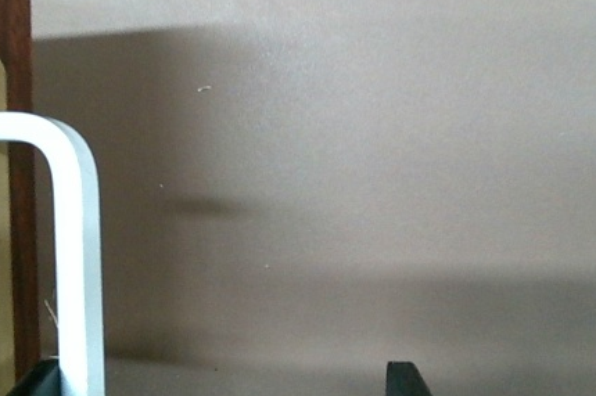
how much left or right till im lined up with the white handle at pixel (63, 147)
Answer:
42 mm left.
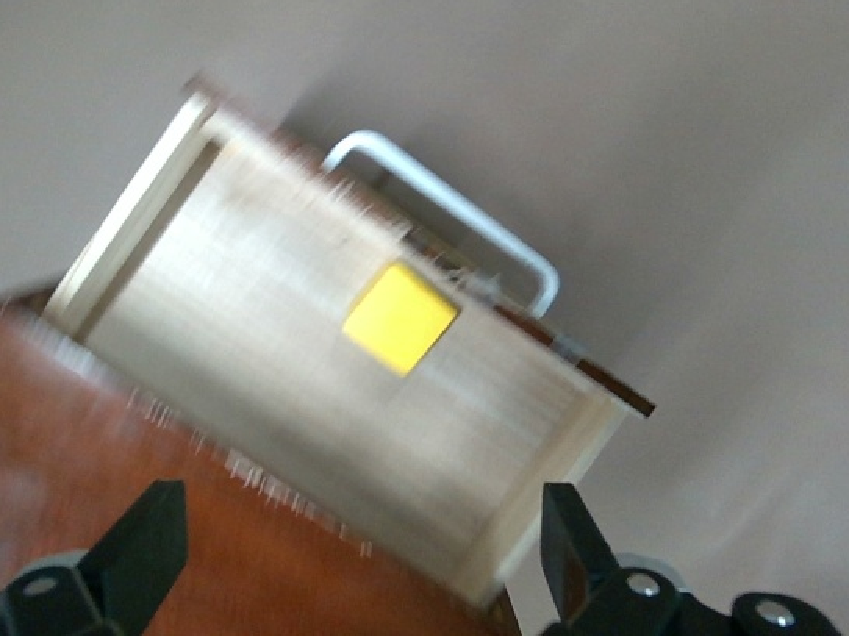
how much left or right till im lined up with the yellow block at pixel (401, 314)
Answer:
8 mm right.
